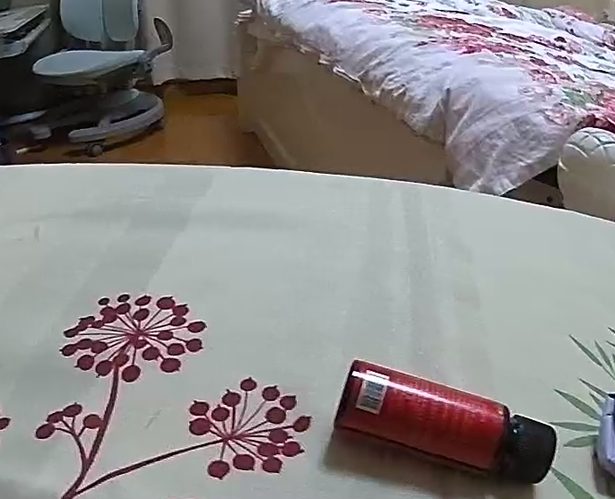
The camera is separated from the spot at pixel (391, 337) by 217 mm.
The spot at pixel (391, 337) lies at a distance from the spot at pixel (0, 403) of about 152 mm.
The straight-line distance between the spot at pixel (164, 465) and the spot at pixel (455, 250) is 188 mm.
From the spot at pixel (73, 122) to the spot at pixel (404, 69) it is 1784 mm.
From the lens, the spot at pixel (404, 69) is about 804 mm away.
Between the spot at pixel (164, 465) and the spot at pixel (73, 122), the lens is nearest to the spot at pixel (164, 465).
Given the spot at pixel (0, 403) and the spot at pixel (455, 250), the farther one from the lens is the spot at pixel (455, 250).
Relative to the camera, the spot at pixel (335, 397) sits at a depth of 186 mm.
